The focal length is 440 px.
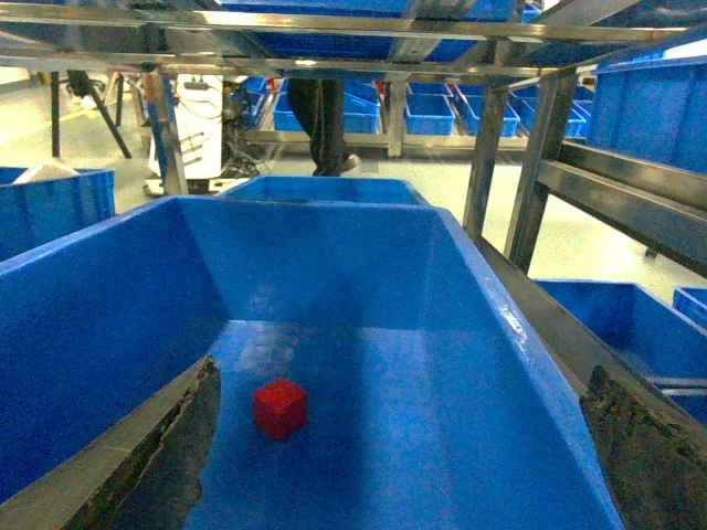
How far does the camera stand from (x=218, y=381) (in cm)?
9.9

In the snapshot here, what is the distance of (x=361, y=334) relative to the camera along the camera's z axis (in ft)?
1.92

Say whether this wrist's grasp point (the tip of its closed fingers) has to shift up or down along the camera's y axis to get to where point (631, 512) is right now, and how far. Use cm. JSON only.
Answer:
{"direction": "down", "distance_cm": 2.2}

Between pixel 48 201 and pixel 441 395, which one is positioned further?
pixel 48 201

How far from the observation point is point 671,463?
0.244ft

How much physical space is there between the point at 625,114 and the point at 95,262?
35.75 inches

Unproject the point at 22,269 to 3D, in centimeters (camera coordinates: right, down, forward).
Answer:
(-24.5, -0.4, 31.7)

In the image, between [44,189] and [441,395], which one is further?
[44,189]

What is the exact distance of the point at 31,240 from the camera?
0.74 meters

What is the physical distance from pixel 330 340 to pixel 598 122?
0.76 metres

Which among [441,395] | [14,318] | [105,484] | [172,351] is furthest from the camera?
[172,351]

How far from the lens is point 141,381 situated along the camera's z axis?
0.47 metres

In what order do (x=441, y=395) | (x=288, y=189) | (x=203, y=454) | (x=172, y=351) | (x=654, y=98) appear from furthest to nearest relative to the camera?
(x=288, y=189) > (x=654, y=98) > (x=172, y=351) > (x=441, y=395) > (x=203, y=454)

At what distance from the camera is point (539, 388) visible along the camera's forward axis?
0.20 m

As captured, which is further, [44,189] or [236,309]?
[44,189]

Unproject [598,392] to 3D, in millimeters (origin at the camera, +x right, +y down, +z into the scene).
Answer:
(50, 25, 94)

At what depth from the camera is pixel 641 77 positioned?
79.3 cm

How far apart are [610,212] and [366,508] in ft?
1.76

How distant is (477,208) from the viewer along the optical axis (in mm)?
962

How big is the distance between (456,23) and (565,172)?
48.5 cm

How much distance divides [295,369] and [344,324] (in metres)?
0.12

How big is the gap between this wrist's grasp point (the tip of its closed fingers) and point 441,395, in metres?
0.35

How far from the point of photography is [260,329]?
0.58m

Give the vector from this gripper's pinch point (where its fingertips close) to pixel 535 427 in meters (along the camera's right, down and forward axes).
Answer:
(0.070, 0.047, 0.102)

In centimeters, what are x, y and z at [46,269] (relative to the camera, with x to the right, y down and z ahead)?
(-24.3, -0.5, 33.9)

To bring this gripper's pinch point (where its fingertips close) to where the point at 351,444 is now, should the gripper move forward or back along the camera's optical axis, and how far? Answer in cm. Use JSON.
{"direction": "forward", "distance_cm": 29.6}

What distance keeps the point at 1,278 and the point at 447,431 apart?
0.36 metres
